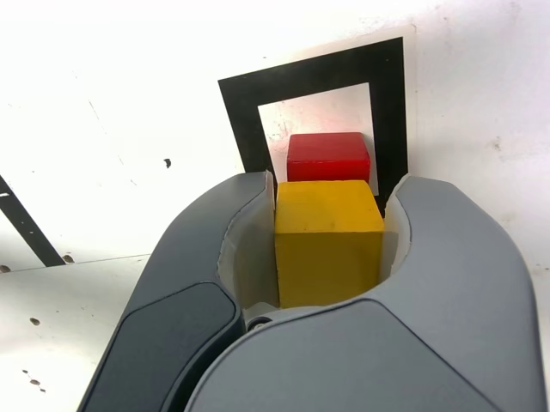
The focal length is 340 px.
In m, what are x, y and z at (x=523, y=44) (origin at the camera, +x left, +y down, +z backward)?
(-0.122, -0.079, -0.161)

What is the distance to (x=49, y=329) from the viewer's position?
0.321 meters

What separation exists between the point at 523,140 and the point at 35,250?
1.139 feet

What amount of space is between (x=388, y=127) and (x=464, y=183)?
6.1 cm

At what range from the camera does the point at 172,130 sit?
7.93 inches

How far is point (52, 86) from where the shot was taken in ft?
0.635

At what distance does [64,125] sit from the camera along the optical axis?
20.6 centimetres

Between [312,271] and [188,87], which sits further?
[188,87]

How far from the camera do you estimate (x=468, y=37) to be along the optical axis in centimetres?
16.2

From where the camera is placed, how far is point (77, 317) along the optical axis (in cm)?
30.7

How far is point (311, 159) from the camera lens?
6.42 inches

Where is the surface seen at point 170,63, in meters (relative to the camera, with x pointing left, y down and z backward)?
(0.055, -0.078, -0.181)

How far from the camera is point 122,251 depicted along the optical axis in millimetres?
258

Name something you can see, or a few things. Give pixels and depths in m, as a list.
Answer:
- yellow cube (326, 239): 0.118 m
- thin black strip (24, 219): 0.250 m
- red cube (327, 157): 0.163 m

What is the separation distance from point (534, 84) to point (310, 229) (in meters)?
0.149

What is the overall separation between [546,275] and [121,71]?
12.08 inches

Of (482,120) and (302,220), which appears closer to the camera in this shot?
(302,220)

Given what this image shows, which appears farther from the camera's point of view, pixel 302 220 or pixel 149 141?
pixel 149 141
